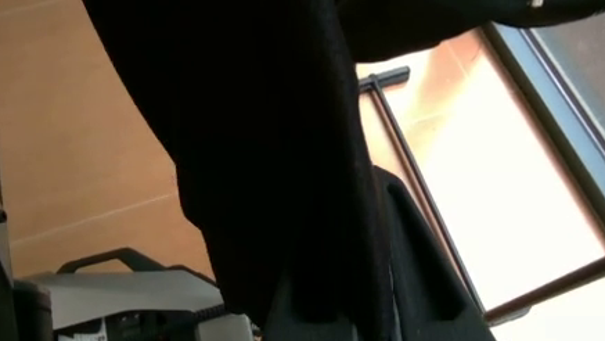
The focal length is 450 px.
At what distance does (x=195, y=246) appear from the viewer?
112.9 cm

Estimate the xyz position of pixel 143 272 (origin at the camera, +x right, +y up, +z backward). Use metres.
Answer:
(-0.317, -0.203, -0.887)

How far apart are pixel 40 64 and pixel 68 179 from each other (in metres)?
0.41

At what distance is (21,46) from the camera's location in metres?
1.42

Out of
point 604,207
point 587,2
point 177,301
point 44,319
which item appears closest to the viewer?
point 44,319

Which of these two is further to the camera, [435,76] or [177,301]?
[435,76]

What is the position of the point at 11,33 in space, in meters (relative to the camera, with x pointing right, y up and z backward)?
(-0.902, 0.421, -1.438)

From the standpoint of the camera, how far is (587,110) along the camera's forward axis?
117.9 cm

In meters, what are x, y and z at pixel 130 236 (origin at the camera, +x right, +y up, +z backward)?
(-0.440, -0.170, -1.150)

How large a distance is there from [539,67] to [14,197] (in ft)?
4.89

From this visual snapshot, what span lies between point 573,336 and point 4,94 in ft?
5.46

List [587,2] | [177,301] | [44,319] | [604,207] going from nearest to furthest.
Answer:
[44,319] < [587,2] < [177,301] < [604,207]

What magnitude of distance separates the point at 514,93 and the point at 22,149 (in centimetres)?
139.3

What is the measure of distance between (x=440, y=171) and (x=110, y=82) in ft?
3.22

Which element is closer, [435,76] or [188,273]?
[188,273]

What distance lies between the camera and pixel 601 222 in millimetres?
1103

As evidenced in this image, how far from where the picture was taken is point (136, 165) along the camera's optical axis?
1231 mm

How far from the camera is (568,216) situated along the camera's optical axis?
1105 mm

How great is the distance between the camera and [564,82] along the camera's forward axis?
4.023 feet

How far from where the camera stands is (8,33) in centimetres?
143.8

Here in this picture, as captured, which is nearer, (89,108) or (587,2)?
(587,2)

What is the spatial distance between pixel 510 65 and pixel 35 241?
1385 mm

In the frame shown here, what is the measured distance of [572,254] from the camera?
3.507ft
